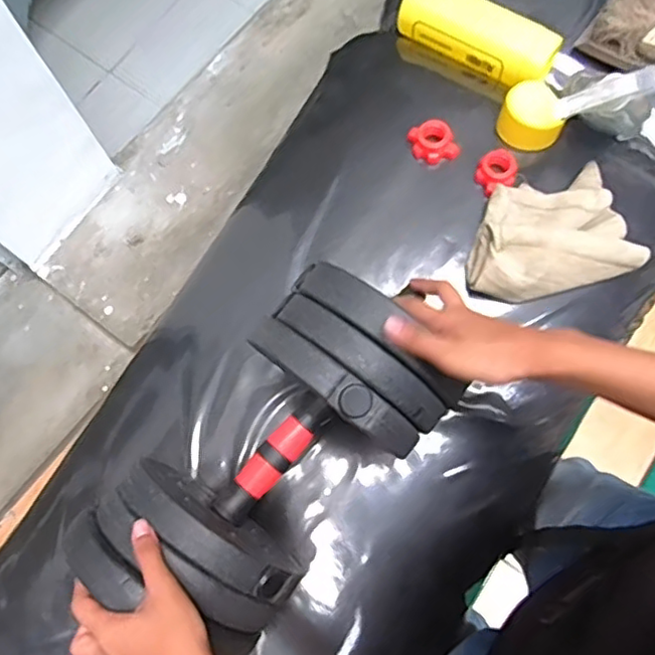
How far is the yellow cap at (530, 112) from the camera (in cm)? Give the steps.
Opposite edges: (530, 81), (530, 152)
Real span ≈ 7.6 cm
Span in the image = 152 - 81 = 71 px
Focal length ≈ 630 px
Depth = focal length * real span / span in the image = 630 * 7.6 / 71 = 67.4 cm
